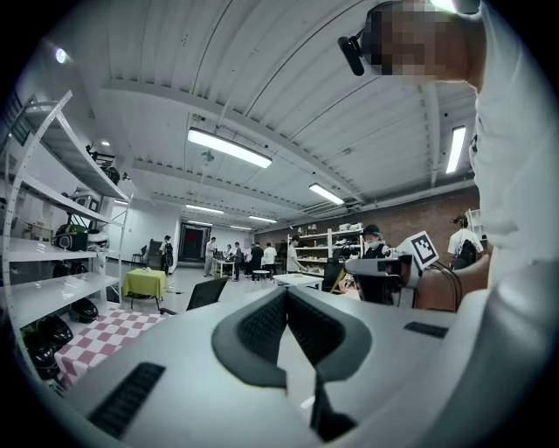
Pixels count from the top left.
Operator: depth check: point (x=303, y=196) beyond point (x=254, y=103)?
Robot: Yes.
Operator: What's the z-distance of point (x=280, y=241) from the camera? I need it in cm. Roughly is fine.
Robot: Around 531 cm.
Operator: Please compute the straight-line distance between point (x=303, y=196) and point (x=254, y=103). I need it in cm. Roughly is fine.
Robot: Around 290 cm.
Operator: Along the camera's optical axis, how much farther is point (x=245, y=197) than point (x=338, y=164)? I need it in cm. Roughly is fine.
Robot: Around 173 cm.
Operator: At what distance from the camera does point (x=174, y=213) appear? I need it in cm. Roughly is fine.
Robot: Around 446 cm.
